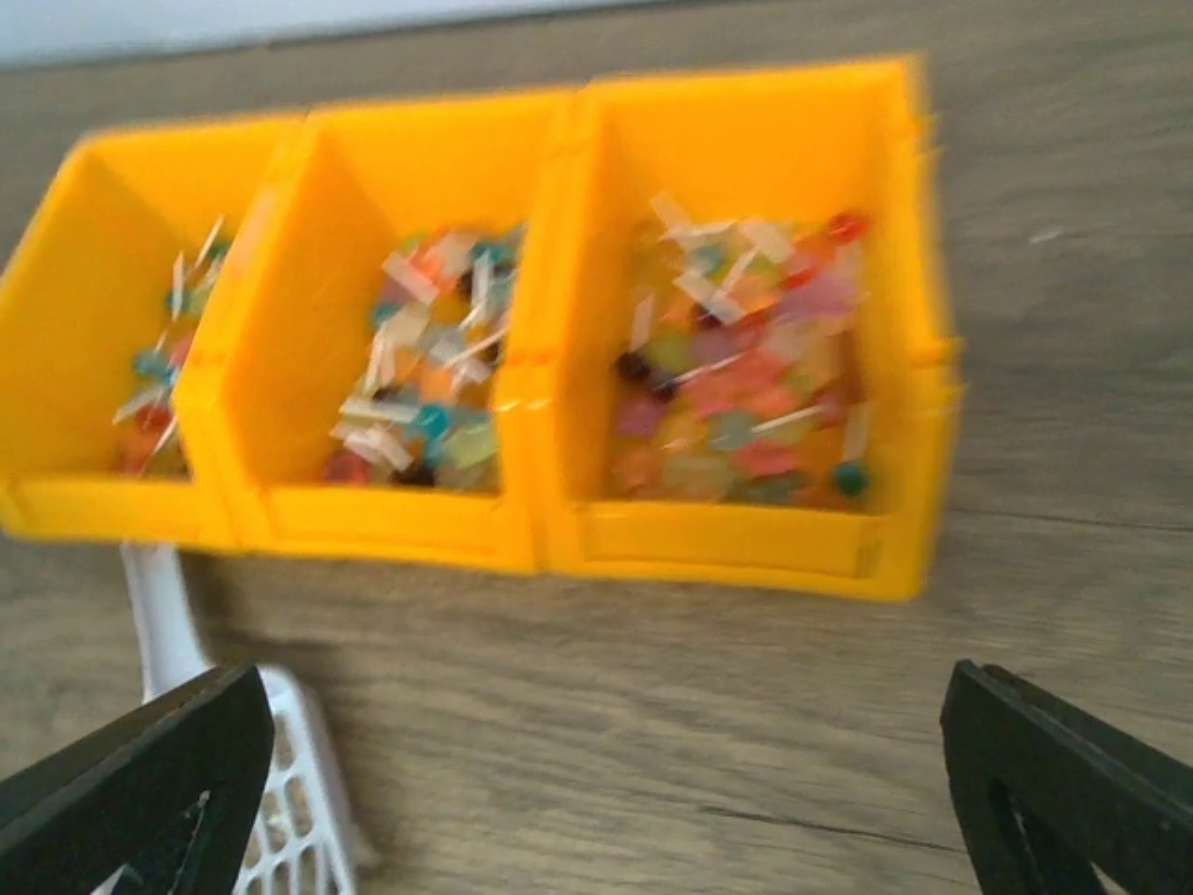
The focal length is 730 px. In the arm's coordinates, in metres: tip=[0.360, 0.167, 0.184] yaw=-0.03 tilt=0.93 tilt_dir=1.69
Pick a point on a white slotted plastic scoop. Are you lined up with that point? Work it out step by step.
White slotted plastic scoop: at (301, 839)
Where the gripper would land, going straight down: (706, 780)
Offset right in the picture: about -0.145 m
Offset up in the picture: about -0.019 m
Picture right, in the arm's axes = (cos(yaw), sin(yaw)) = (cos(-0.03), sin(-0.03)) = (1.000, -0.030)
Picture up, in the arm's axes = (-sin(yaw), cos(yaw)) = (0.030, 1.000)
Move = offset right * picture right + offset up * picture up = -0.145 * (1.000, -0.030) + (-0.019) * (0.030, 1.000) = (-0.146, -0.015) m
Target = tip + move = (0.360, 0.167) + (-0.146, -0.015) = (0.214, 0.152) m
Length of the move = sqrt((-0.146)^2 + (-0.015)^2) = 0.147 m
Lined up (within 0.02 m)? 0.147 >= 0.02, so no
